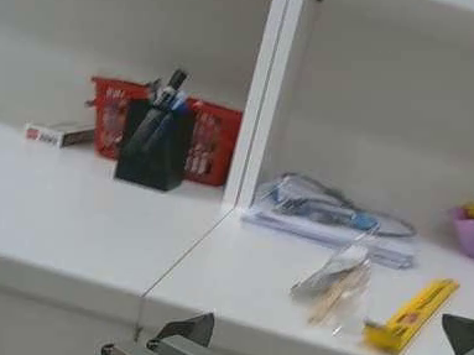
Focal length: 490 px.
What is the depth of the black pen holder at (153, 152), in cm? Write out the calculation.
Real size: about 10.2 cm
Edge pixels: (145, 186), (163, 110)
Apparent size = sqrt((163 - 145)^2 + (186 - 110)^2) = 78 px
Distance = focal length * real size / apparent size = 490 * 10.2 / 78 = 64.1 cm
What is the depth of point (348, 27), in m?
0.818
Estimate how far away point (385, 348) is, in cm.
35.3
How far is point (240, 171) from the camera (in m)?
0.646
